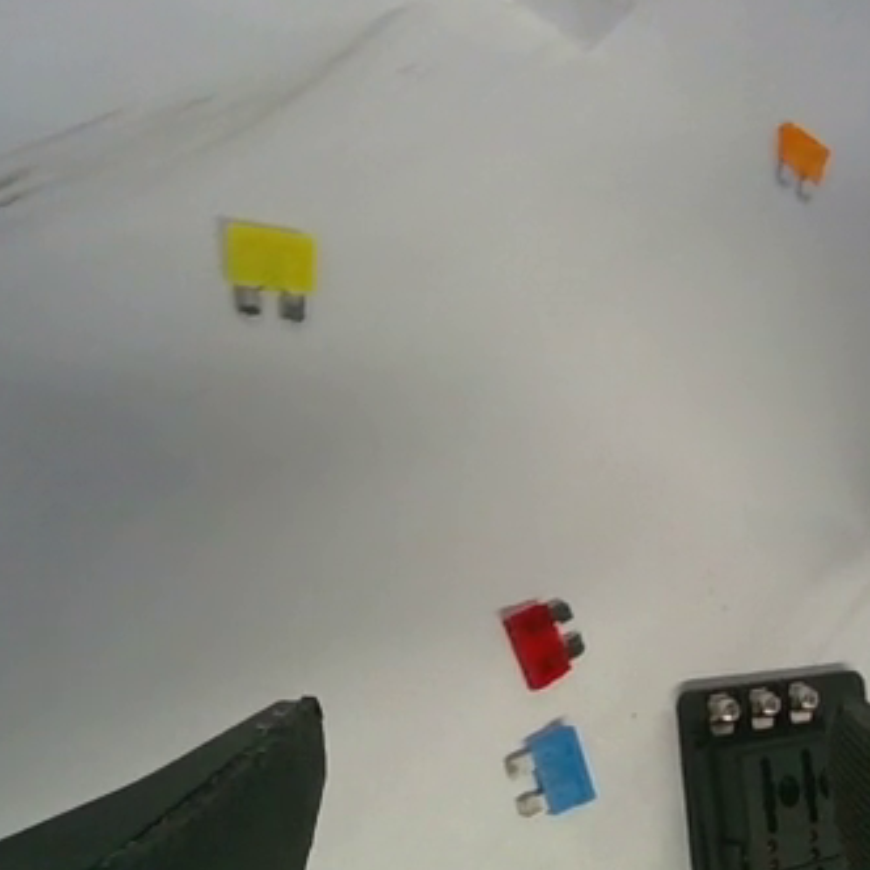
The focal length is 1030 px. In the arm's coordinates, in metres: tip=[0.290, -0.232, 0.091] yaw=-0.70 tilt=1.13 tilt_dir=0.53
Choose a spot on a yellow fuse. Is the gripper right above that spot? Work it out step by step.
Yellow fuse: pixel (268, 258)
Spot straight below the gripper: (316, 718)
Gap right in the picture ≈ -0.015 m
Gap up in the picture ≈ 0.099 m
Picture right, in the arm's axes = (cos(yaw), sin(yaw)) = (cos(-0.70), sin(-0.70)) = (0.765, -0.644)
Picture up, in the arm's axes = (-sin(yaw), cos(yaw)) = (0.644, 0.765)
Move = gap right * picture right + gap up * picture up = -0.015 * (0.765, -0.644) + 0.099 * (0.644, 0.765) = (0.052, 0.085) m
New position = tip + move = (0.290, -0.232) + (0.052, 0.085) = (0.342, -0.147) m
Distance to move = sqrt(0.052^2 + 0.085^2) = 0.100 m
Lined up (within 0.02 m)? 0.100 >= 0.02, so no
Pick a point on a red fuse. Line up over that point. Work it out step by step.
Red fuse: pixel (548, 651)
Spot straight below the gripper: (316, 718)
Gap right in the picture ≈ 0.056 m
Gap up in the picture ≈ 0.017 m
Picture right, in the arm's axes = (cos(yaw), sin(yaw)) = (cos(-0.70), sin(-0.70)) = (0.765, -0.644)
Picture up, in the arm's axes = (-sin(yaw), cos(yaw)) = (0.644, 0.765)
Move = gap right * picture right + gap up * picture up = 0.056 * (0.765, -0.644) + 0.017 * (0.644, 0.765) = (0.054, -0.023) m
New position = tip + move = (0.290, -0.232) + (0.054, -0.023) = (0.344, -0.255) m
Distance to move = sqrt(0.054^2 + (-0.023)^2) = 0.059 m
Lined up already (within 0.02 m)? 0.059 >= 0.02, so no
